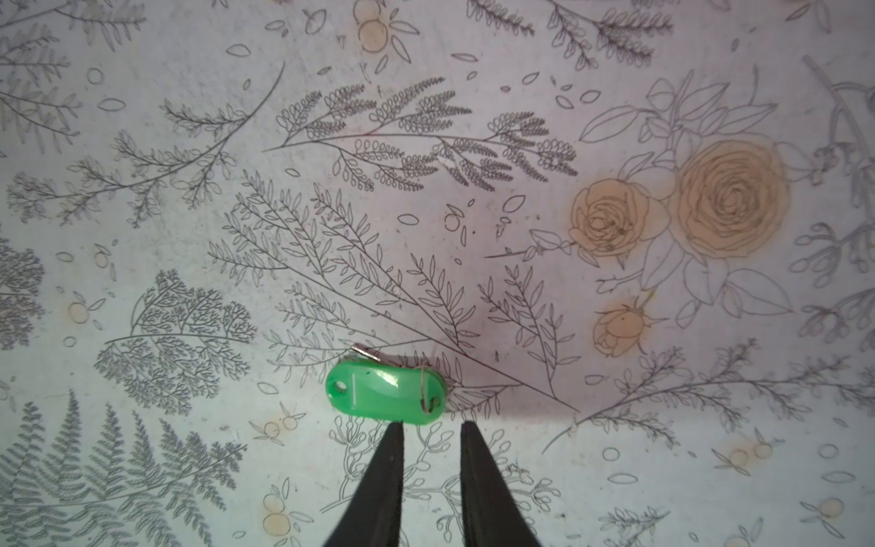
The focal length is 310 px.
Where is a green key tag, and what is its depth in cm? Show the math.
Location: (372, 390)
Endpoints: (328, 373), (443, 408)
Size in the image = sqrt((443 - 328)^2 + (408 - 373)^2) = 120 px
Actual size: about 4.8 cm
Distance from the camera = focal length * actual size / size in the image = 310 * 4.8 / 120 = 12.4 cm
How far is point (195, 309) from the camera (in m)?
0.127
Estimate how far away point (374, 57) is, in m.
0.110
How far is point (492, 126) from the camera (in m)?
0.110
